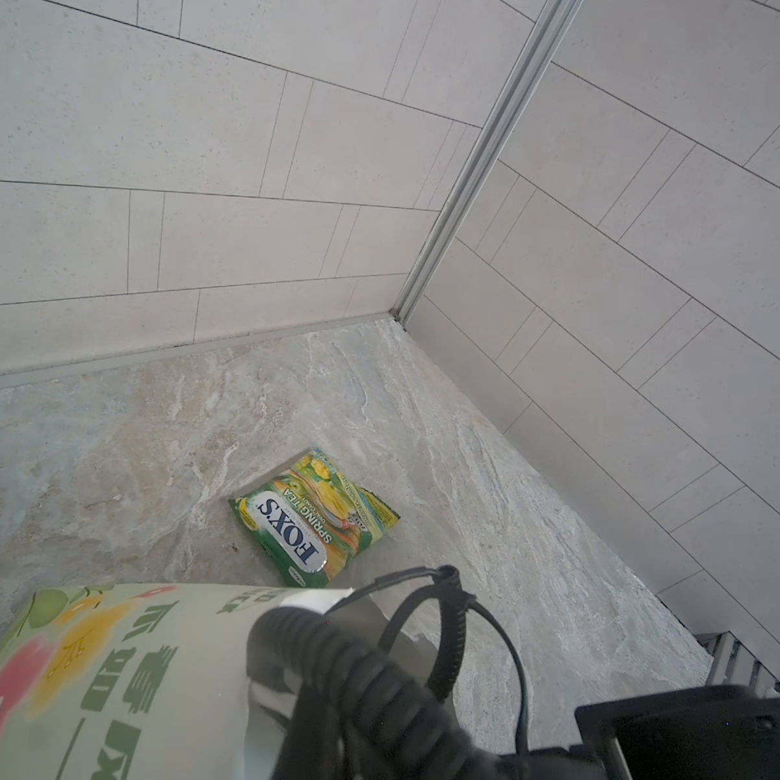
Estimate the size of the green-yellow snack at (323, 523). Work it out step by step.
Physical size ≈ 11.5 cm
Endpoints: (285, 471), (348, 558)
Size in pixels = √((348 - 285)² + (558 - 471)²) = 107 px
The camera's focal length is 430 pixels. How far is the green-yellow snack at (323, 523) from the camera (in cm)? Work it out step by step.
Distance from the camera = focal length × physical size / size in pixels = 430 × 11.5 / 107 = 46.2 cm
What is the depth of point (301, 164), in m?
0.561
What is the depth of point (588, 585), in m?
0.605
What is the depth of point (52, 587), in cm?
37.5
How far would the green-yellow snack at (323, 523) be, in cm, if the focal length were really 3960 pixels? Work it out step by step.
Distance from the camera = focal length × physical size / size in pixels = 3960 × 11.5 / 107 = 425.6 cm
